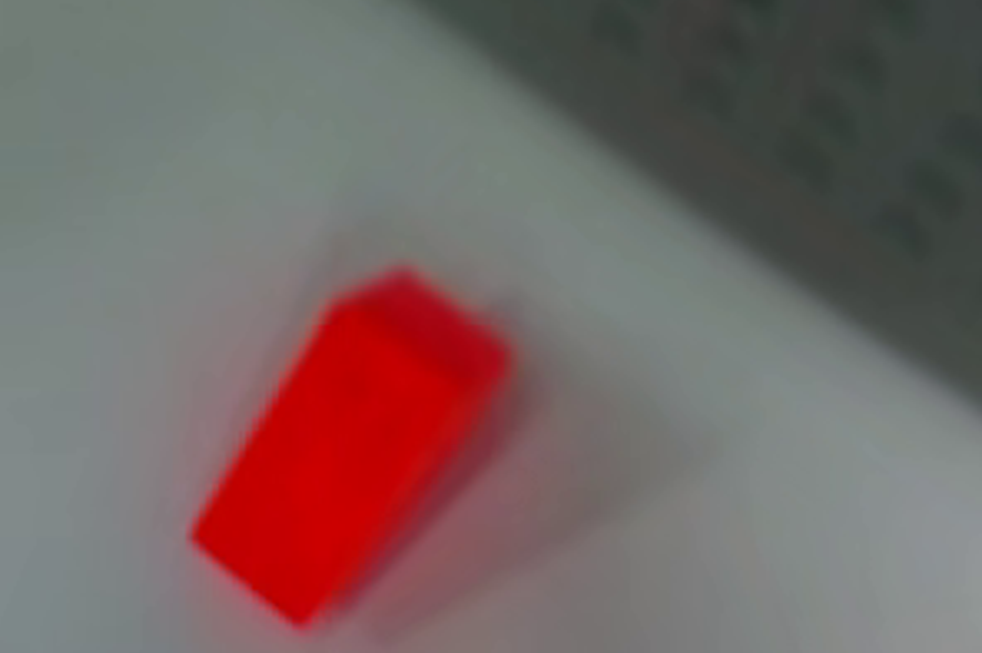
> Estimate the distance between the camera and the red block at x=353, y=445. (in meters) Round it.
0.20
> What is the longest dimension of the red block at x=353, y=445? (in meters) Round it.
0.04
